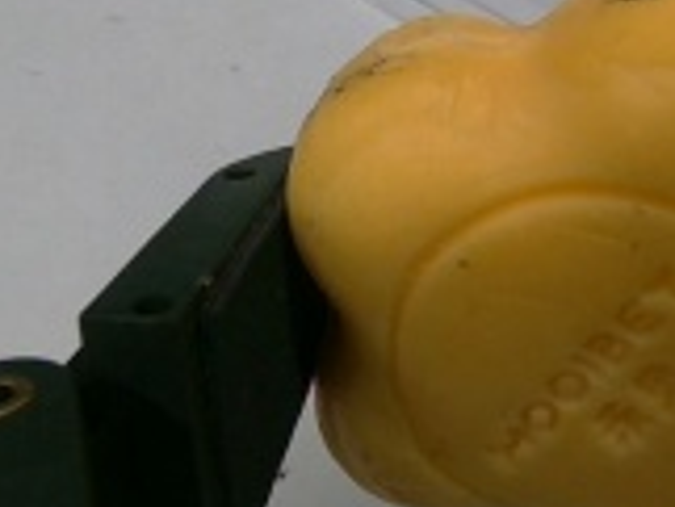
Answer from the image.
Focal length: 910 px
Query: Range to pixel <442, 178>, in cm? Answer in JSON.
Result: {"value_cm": 7.2}
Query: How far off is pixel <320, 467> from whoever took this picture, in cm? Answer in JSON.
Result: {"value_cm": 17.0}
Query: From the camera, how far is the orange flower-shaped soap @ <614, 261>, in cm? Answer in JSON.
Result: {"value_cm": 6.9}
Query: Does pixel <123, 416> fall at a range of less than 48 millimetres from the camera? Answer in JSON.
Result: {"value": false}
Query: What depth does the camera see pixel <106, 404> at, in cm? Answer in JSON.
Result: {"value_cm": 7.3}
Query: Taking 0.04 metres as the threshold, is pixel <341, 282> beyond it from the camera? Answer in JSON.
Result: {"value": true}
